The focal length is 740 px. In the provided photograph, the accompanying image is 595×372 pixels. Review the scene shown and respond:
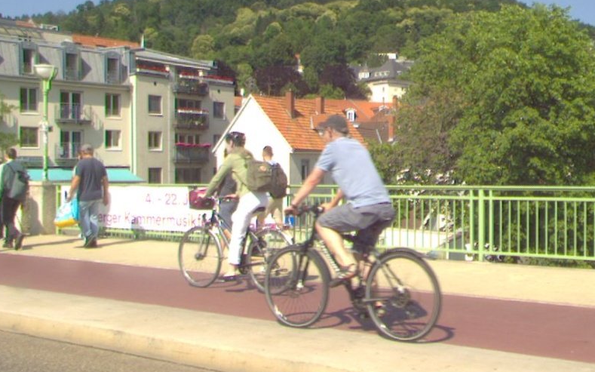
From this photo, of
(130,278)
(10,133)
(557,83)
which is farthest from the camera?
(10,133)

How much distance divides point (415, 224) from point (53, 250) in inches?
347

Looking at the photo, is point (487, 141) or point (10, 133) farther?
point (10, 133)

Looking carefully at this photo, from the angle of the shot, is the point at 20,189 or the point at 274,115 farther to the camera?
the point at 274,115

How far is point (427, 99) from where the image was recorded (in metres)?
35.1

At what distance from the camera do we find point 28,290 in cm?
902

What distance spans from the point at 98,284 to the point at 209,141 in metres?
56.6

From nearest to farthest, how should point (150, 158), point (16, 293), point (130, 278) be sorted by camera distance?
point (16, 293)
point (130, 278)
point (150, 158)

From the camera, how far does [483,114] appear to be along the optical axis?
3493 centimetres

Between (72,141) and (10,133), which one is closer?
(10,133)

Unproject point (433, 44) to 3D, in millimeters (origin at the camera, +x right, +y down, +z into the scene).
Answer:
(6929, -6949, 36954)

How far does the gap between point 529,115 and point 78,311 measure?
2527 centimetres

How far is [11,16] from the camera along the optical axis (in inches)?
2815

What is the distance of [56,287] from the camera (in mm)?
9208

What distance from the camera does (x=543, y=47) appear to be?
30.6m

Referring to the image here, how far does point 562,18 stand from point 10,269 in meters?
27.0

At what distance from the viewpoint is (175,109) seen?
204ft

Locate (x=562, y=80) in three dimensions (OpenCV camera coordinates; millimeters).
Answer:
(11105, -4239, 29821)

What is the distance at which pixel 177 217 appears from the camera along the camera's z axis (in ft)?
46.6

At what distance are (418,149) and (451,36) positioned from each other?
6454mm

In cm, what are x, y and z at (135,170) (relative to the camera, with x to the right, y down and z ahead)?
(-1238, -123, 5975)

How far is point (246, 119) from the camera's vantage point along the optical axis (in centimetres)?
5554

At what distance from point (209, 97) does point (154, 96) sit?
224 inches
